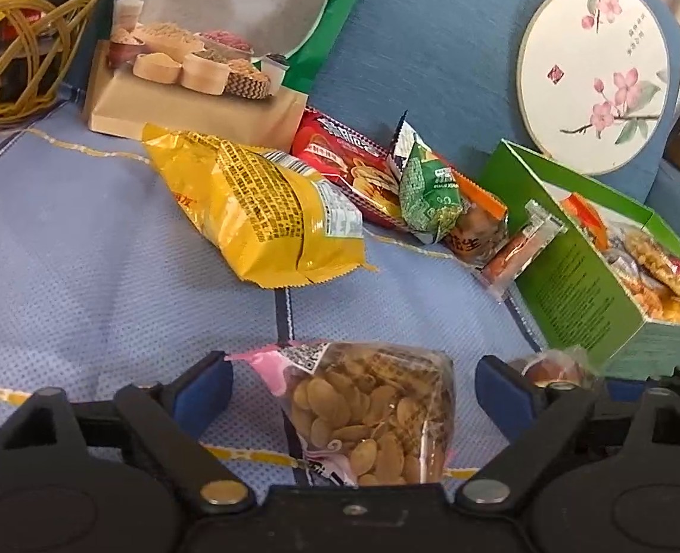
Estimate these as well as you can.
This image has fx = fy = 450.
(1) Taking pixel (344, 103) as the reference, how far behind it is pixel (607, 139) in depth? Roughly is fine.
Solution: That's about 0.05 meters.
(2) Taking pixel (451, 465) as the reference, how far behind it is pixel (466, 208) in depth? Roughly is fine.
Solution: That's about 0.11 meters.
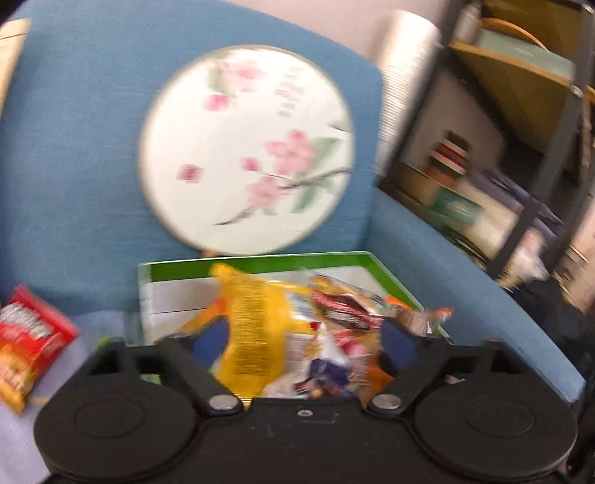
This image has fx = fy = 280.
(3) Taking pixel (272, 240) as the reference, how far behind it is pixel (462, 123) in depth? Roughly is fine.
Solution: That's about 0.24 meters.
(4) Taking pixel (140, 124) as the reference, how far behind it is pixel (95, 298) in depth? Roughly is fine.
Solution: That's about 0.03 meters.
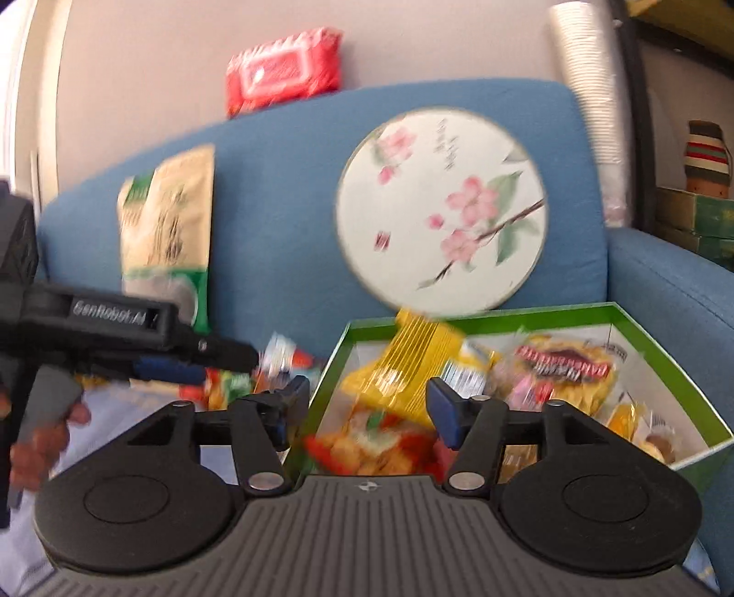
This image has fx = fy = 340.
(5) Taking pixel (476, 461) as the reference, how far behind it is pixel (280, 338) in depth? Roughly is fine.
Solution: That's about 0.32 meters.
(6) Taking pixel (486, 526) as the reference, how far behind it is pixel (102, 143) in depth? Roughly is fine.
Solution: That's about 0.44 meters.
